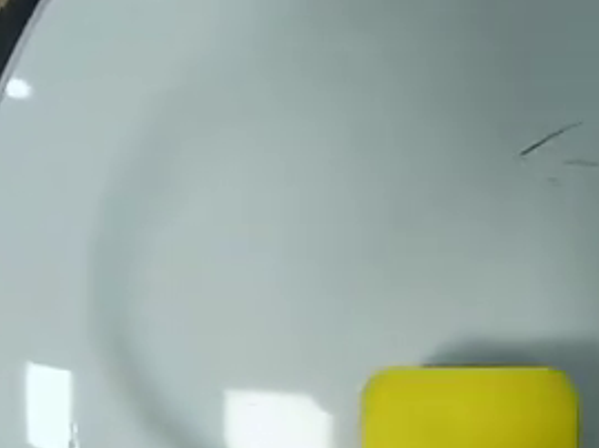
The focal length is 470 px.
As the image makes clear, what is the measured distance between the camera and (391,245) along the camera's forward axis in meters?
0.14

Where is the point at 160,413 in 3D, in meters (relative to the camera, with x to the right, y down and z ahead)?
(-0.053, 0.061, 0.153)

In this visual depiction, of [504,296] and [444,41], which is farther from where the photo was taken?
[444,41]

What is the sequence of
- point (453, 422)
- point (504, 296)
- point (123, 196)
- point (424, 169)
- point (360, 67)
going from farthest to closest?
1. point (123, 196)
2. point (360, 67)
3. point (424, 169)
4. point (504, 296)
5. point (453, 422)

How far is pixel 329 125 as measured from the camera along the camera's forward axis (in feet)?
0.51

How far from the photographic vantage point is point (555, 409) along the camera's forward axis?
0.08m

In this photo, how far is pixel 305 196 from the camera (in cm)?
15.2

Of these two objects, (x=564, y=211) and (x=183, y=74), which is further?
(x=183, y=74)

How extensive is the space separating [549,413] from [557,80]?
4.23 inches

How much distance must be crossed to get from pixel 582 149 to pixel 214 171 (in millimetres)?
123

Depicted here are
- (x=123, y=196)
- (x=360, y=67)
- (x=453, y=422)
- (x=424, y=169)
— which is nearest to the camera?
(x=453, y=422)

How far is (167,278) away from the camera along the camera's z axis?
0.17 meters

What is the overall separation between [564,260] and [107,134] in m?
0.20

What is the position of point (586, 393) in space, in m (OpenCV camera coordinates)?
(0.075, 0.044, 0.101)

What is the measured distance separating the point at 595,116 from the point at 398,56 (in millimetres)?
69

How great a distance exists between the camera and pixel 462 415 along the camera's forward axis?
0.275 ft

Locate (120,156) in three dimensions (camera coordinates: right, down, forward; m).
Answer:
(-0.080, -0.033, 0.196)

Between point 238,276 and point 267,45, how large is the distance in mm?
92

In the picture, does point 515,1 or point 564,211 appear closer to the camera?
point 564,211

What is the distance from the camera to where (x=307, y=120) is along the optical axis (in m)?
0.16

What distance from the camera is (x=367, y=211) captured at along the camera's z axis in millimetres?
141

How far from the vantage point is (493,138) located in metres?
0.13

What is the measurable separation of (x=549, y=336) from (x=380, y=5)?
0.14 metres
